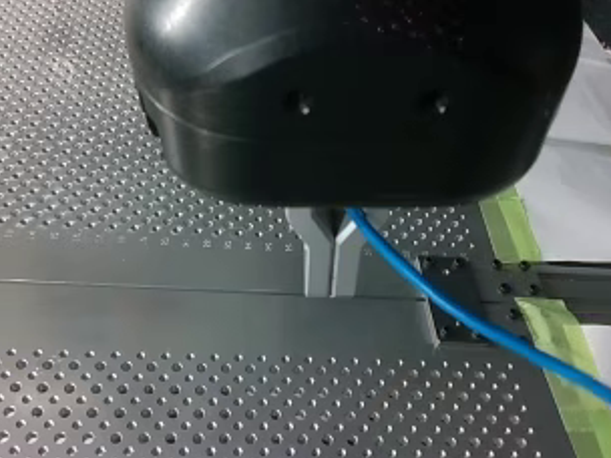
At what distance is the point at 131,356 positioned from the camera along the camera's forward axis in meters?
0.49

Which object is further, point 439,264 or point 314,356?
point 439,264

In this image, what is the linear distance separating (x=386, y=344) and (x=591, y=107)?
21.37 inches

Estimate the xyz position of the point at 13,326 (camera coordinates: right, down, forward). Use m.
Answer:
(-0.239, 0.080, 0.492)

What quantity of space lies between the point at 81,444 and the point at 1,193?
0.901ft

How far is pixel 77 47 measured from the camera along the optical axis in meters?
0.76

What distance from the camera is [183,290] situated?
545 millimetres

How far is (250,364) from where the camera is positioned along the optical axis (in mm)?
504

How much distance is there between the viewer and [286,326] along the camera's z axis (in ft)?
1.76

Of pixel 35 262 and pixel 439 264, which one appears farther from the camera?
pixel 439 264

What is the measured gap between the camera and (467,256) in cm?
62.8

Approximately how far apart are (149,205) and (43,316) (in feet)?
0.51

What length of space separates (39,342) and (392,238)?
0.35 meters

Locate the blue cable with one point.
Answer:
(457, 318)

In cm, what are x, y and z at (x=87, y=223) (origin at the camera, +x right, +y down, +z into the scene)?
(-20.8, -0.5, 57.7)

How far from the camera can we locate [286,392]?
1.615ft

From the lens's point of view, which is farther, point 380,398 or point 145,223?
point 145,223

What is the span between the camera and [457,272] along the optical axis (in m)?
0.60
